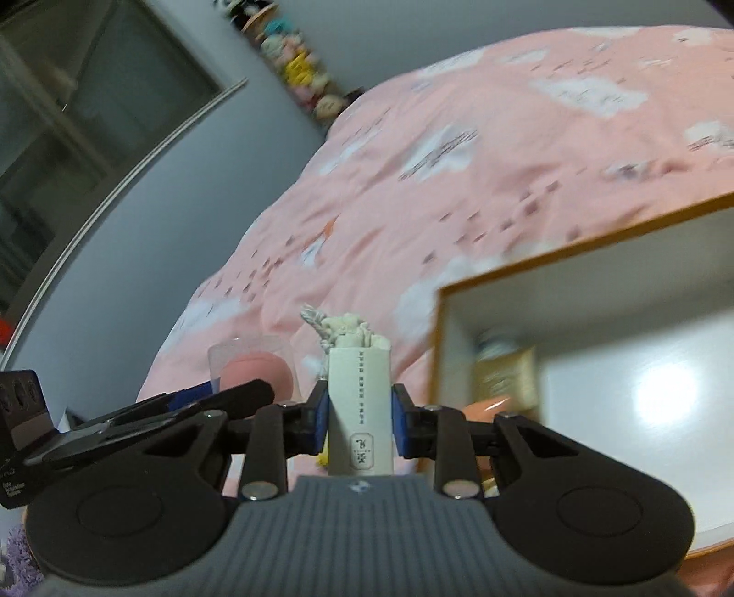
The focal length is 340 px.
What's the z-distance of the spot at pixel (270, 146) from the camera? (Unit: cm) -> Depth: 178.9 cm.
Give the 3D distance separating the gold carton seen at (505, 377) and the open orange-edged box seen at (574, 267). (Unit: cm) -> I'd say 11.5 cm.
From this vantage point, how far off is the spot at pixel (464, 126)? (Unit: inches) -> The depth is 21.3 in.
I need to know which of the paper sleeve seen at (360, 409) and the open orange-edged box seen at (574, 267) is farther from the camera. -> The open orange-edged box is more distant.
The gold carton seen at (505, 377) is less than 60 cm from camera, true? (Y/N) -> Y
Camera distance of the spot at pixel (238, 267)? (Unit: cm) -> Roughly 73.5 cm.
